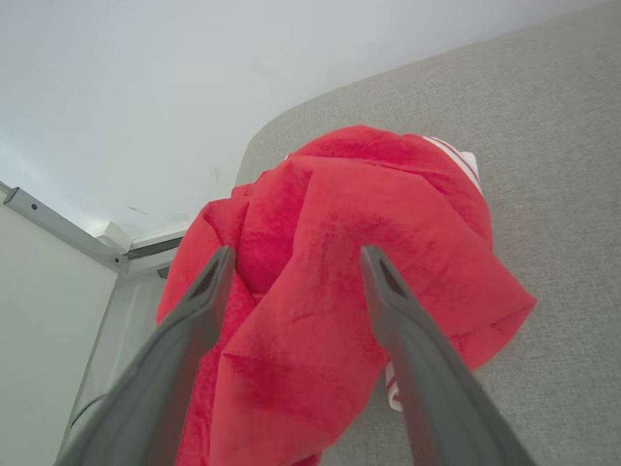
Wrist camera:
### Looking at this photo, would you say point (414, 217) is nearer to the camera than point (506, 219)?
yep

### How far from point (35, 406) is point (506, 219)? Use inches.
It comes to 34.2 inches.

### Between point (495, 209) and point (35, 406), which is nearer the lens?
I'd say point (495, 209).

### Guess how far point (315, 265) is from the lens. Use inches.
5.7 inches from the camera.

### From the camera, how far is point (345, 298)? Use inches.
5.8 inches from the camera.

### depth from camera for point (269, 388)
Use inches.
5.4 inches.

